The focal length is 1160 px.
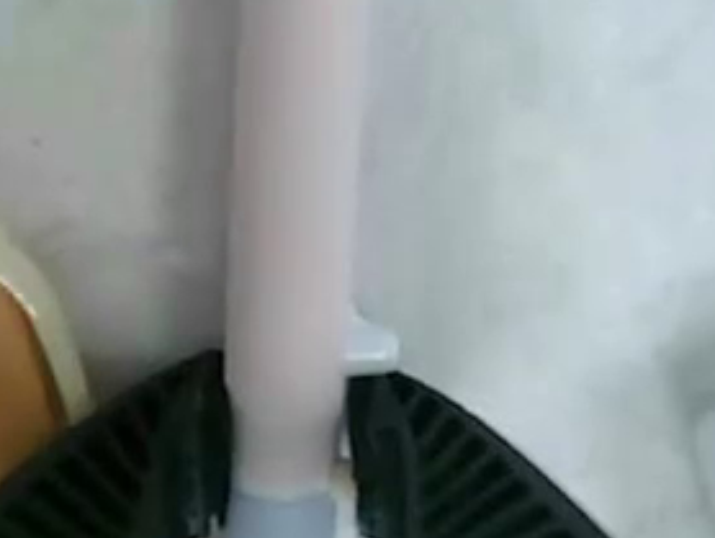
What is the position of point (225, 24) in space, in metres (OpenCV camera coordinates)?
(-0.013, -0.023, 0.110)

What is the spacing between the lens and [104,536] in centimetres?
9.7

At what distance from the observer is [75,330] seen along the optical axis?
11.5cm

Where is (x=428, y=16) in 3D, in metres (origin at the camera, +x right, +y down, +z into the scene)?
(0.007, -0.024, 0.110)

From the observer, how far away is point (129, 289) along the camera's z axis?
114 millimetres

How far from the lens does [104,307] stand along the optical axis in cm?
11.5

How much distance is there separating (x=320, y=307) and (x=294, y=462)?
0.016 m

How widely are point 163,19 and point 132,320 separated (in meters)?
0.030

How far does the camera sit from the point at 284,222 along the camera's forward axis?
10.9cm

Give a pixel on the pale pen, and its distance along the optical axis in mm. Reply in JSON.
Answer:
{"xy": [302, 57], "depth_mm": 106}

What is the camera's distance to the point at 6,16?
0.348ft

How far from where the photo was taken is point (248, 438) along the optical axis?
0.378 feet

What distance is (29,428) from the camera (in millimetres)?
111

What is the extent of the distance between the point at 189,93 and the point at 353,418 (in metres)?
0.036

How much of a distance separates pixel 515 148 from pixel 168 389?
42 mm
